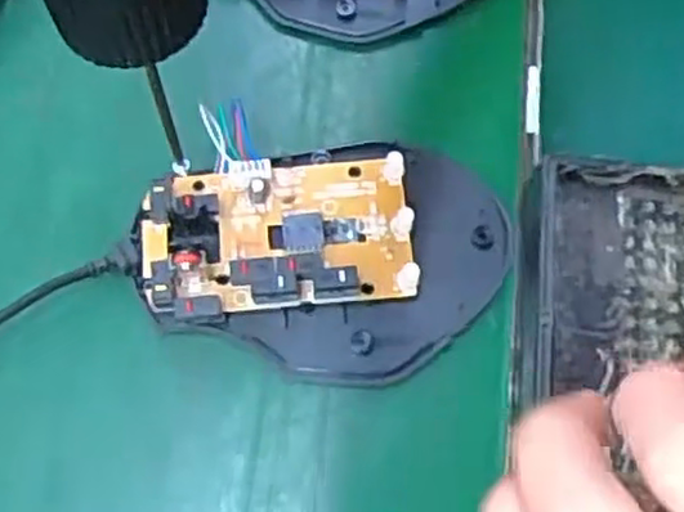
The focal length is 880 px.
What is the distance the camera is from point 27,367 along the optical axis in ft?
0.852

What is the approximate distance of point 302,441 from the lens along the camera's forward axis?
0.251 metres

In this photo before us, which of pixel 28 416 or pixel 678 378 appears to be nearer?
pixel 678 378

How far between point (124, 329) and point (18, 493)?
0.179 ft

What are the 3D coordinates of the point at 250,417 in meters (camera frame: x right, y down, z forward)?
(-0.026, 0.046, 0.254)

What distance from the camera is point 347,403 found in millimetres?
255

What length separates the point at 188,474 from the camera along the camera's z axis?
0.248 metres

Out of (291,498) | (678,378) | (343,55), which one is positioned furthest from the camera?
(343,55)

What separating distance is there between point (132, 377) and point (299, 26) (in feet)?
0.423

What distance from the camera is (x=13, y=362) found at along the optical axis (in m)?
0.260

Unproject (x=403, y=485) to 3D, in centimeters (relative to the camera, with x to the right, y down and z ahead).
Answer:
(1.8, 6.6, 25.3)

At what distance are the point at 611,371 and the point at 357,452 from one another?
7.4 centimetres

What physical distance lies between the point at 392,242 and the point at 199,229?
59 millimetres

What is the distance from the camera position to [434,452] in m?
0.259

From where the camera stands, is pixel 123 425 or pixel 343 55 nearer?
pixel 123 425

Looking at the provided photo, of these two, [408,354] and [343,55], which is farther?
[343,55]

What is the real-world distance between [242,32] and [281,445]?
13.9 cm

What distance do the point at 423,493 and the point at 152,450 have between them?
0.078 meters

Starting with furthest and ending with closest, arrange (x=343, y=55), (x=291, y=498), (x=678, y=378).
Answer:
(x=343, y=55)
(x=291, y=498)
(x=678, y=378)

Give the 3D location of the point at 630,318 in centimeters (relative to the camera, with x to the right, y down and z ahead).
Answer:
(8.1, 1.8, 25.4)

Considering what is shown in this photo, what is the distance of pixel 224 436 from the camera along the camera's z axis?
251 mm

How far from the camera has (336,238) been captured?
0.264 m

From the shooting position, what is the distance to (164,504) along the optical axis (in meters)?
0.245
